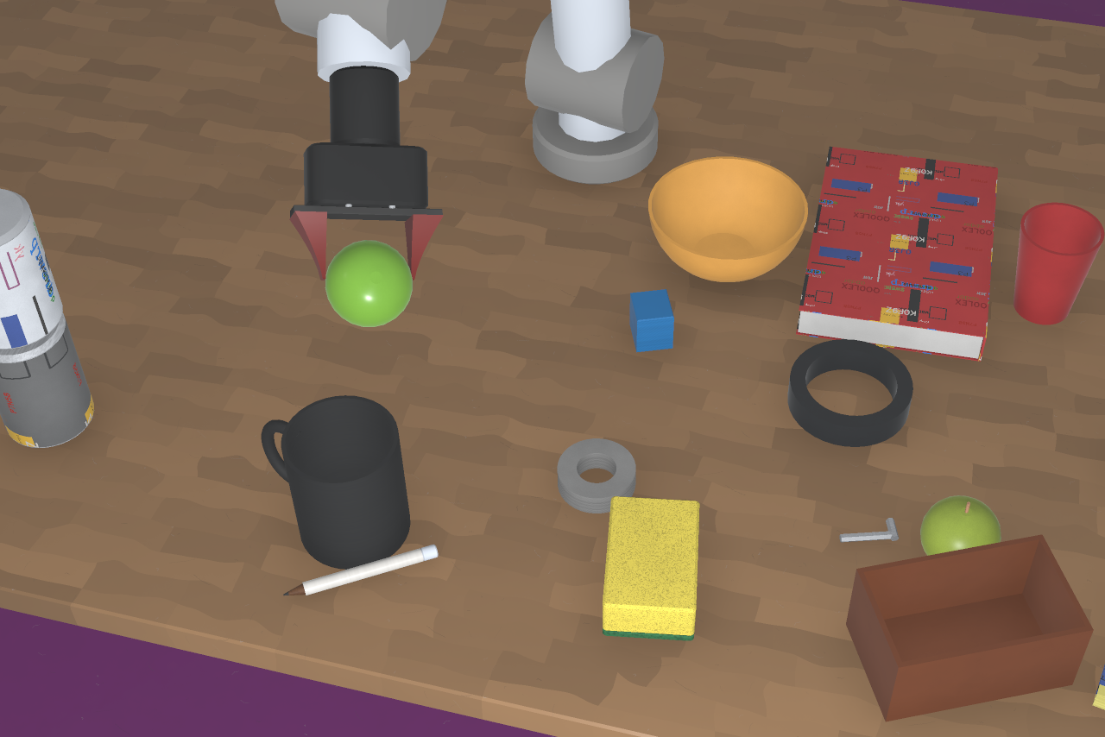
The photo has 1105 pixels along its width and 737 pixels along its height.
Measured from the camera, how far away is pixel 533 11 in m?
1.76

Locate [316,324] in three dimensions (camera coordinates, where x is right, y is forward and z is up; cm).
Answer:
(-21.2, 142.4, 3.9)

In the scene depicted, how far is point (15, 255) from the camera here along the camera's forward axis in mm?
1195

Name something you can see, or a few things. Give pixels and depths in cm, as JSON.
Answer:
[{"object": "hex key", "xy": [874, 536], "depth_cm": 123.7}, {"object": "block", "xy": [651, 320], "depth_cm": 136.4}]

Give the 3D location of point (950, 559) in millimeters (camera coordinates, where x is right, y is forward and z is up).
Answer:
(288, 1147, -138)

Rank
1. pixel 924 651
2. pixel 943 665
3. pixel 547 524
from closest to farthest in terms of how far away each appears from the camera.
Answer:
pixel 943 665, pixel 924 651, pixel 547 524

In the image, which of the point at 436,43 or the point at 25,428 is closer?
the point at 25,428

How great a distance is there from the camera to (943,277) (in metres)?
1.41

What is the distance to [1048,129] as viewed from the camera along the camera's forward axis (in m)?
1.60

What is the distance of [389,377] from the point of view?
1.38 metres

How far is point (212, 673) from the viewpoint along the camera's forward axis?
2.06 metres

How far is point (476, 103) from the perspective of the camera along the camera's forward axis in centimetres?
164.9

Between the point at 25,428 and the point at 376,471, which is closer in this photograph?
the point at 376,471

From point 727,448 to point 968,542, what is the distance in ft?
0.72

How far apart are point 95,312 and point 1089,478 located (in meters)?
0.87

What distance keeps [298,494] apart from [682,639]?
1.004ft

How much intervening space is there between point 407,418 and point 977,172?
59.6 cm

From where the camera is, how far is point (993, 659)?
109.8cm
